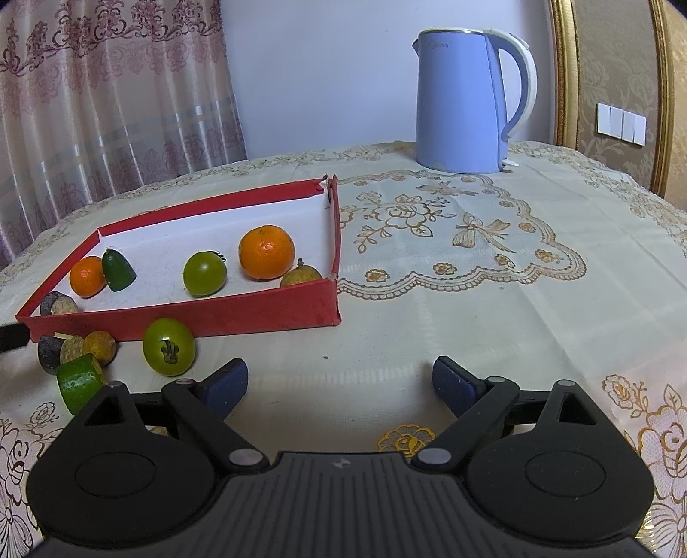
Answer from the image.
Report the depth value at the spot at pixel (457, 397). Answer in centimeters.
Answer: 10.3 centimeters.
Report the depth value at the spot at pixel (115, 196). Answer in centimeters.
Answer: 61.9 centimeters.
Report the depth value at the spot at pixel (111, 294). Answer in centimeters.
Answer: 25.2 centimeters.
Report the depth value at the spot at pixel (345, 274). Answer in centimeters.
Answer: 24.4 centimeters.
